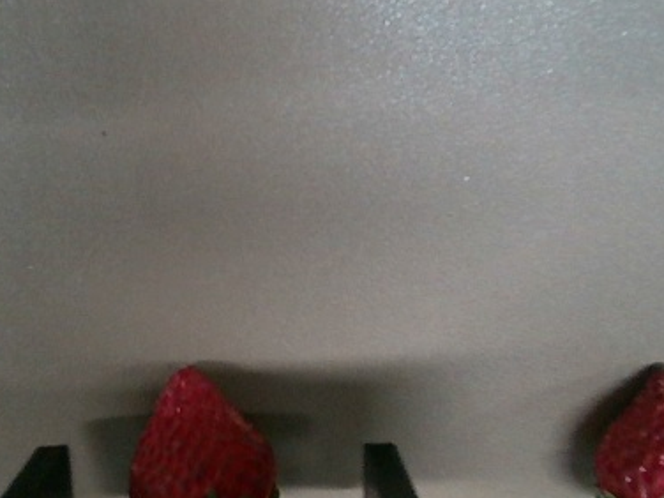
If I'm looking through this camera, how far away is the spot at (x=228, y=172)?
0.138 m.
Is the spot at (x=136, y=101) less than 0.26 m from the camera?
Yes.
